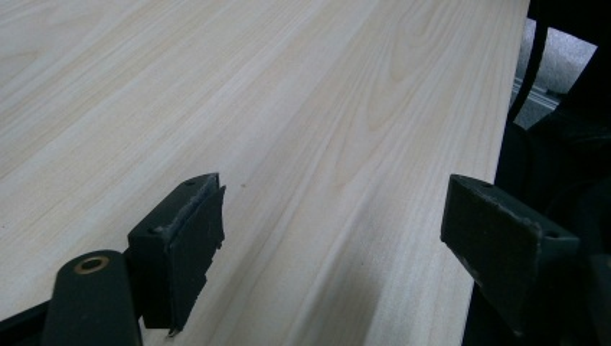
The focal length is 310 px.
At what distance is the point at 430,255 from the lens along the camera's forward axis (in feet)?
0.44

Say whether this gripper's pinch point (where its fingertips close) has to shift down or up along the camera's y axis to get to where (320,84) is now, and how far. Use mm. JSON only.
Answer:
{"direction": "up", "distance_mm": 58}

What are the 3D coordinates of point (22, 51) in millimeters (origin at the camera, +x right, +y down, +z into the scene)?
(-145, -62, 159)

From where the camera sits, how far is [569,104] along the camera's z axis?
322 mm

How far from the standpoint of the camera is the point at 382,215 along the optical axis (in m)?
0.14

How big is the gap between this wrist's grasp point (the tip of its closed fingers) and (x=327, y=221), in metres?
0.03

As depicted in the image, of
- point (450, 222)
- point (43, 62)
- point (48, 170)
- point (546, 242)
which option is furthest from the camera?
point (43, 62)

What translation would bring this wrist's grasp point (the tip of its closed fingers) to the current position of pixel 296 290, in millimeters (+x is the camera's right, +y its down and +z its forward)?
(-13, 38, 7)

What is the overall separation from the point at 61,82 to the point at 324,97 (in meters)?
0.13

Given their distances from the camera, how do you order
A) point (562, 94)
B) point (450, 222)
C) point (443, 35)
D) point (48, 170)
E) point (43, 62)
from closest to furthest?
point (450, 222), point (48, 170), point (43, 62), point (443, 35), point (562, 94)

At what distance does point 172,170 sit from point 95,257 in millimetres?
79

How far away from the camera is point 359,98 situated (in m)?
0.17

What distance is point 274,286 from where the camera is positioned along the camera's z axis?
0.12m

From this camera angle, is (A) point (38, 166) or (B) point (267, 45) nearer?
(A) point (38, 166)

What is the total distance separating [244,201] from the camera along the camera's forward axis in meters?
0.14

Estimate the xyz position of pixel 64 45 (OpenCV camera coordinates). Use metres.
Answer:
(-0.128, -0.068, 0.165)

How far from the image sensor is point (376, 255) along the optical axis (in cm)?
13.2

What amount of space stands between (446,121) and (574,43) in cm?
164.3

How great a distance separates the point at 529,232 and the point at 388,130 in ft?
0.35

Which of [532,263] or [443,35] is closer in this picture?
[532,263]

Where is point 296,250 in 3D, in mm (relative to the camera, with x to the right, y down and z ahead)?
(-4, 32, 128)

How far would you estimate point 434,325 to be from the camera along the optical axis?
121 millimetres

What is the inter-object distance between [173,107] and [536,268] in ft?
0.51

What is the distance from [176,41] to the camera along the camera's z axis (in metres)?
0.18

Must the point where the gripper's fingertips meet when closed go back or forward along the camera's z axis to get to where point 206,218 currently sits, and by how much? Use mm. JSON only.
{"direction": "back", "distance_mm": 31}

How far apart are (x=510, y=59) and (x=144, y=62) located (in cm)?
23.3

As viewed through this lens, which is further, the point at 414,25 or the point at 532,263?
the point at 414,25
